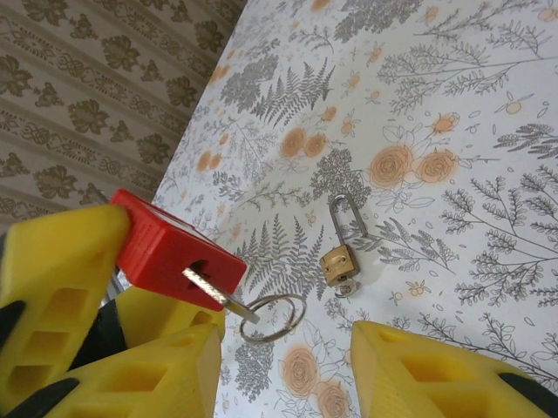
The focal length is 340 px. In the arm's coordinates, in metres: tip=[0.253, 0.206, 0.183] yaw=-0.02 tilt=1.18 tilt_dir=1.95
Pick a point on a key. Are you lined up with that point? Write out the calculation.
Key: at (214, 296)
Where the gripper would land, going straight down: (486, 381)
Error right in the picture ≈ -0.022 m
Error up in the picture ≈ 0.016 m
Picture right, in the arm's axes = (cos(yaw), sin(yaw)) = (cos(-0.02), sin(-0.02)) = (1.000, -0.020)
Picture up, in the arm's axes = (-sin(yaw), cos(yaw)) = (0.020, 1.000)
Move = error right × picture right + error up × picture up = -0.022 × (1.000, -0.020) + 0.016 × (0.020, 1.000) = (-0.022, 0.016) m
Target = tip + move = (0.253, 0.206) + (-0.022, 0.016) = (0.231, 0.222) m
Distance to move = √((-0.022)² + 0.016²) = 0.027 m
Lined up (within 0.02 m)? 0.027 ≥ 0.02, so no
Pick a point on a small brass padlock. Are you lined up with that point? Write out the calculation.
Small brass padlock: at (342, 259)
Where the gripper would land, going straight down: (486, 381)
Error right in the picture ≈ -0.078 m
Error up in the picture ≈ 0.098 m
Picture right, in the arm's axes = (cos(yaw), sin(yaw)) = (cos(-0.02), sin(-0.02)) = (1.000, -0.020)
Picture up, in the arm's axes = (-sin(yaw), cos(yaw)) = (0.020, 1.000)
Move = error right × picture right + error up × picture up = -0.078 × (1.000, -0.020) + 0.098 × (0.020, 1.000) = (-0.076, 0.100) m
Target = tip + move = (0.253, 0.206) + (-0.076, 0.100) = (0.177, 0.306) m
Distance to move = √((-0.076)² + 0.100²) = 0.126 m
Lined up (within 0.02 m)? 0.126 ≥ 0.02, so no
